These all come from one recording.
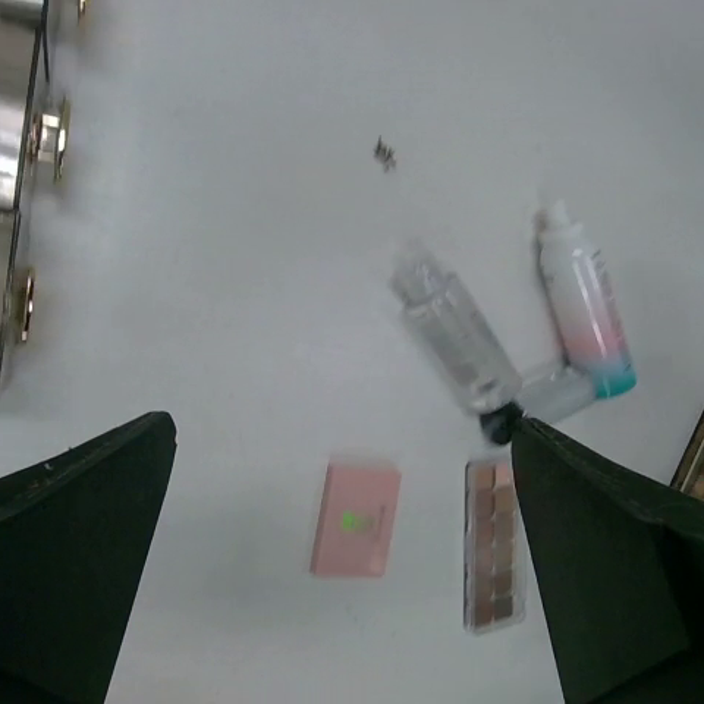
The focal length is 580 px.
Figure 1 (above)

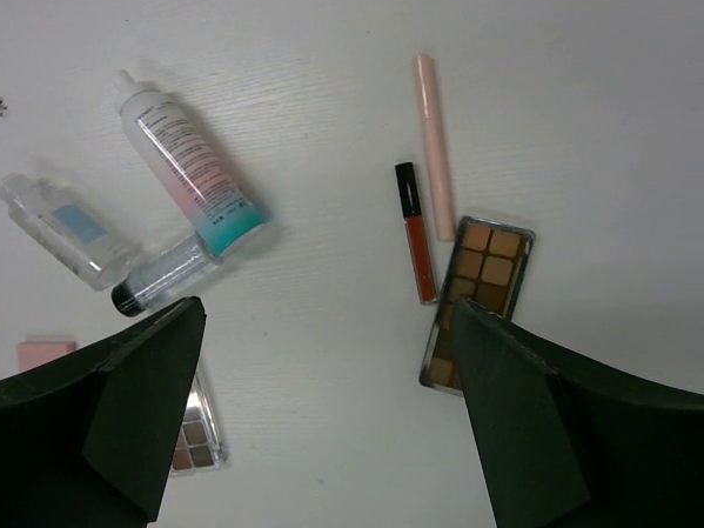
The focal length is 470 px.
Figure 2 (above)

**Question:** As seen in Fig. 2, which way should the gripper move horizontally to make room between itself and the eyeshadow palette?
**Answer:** left

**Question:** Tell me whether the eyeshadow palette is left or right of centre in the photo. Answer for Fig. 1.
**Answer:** right

